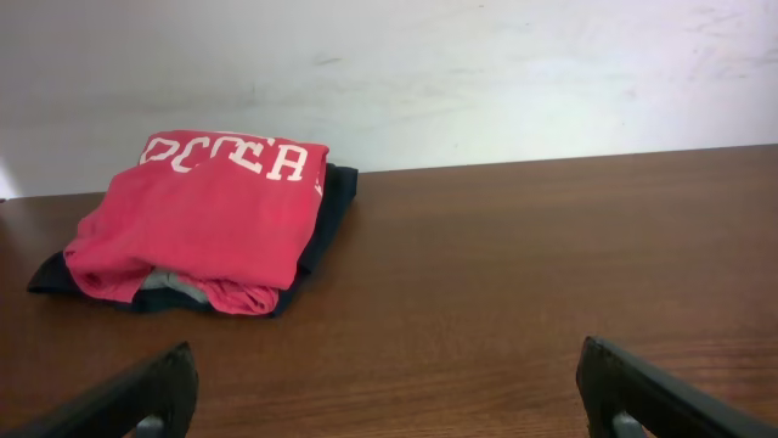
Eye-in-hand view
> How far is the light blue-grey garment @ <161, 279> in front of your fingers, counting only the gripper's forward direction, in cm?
Still 21.2 cm.
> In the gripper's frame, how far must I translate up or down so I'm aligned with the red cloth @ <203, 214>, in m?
It's 0.078 m down in the gripper's frame.
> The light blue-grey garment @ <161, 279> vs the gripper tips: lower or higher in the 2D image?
In the 2D image, the light blue-grey garment @ <161, 279> appears higher than the gripper tips.
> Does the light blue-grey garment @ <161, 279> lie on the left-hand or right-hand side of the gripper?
Left for the light blue-grey garment @ <161, 279>.
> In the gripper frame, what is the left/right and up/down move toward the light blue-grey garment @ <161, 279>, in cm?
Move 19.8 cm left and 12.5 cm down.
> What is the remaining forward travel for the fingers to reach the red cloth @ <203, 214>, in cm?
24.4 cm forward.
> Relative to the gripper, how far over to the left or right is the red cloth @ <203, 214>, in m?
Approximately 0.165 m left.
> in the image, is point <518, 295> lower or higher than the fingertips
Point <518, 295> is higher in the image.
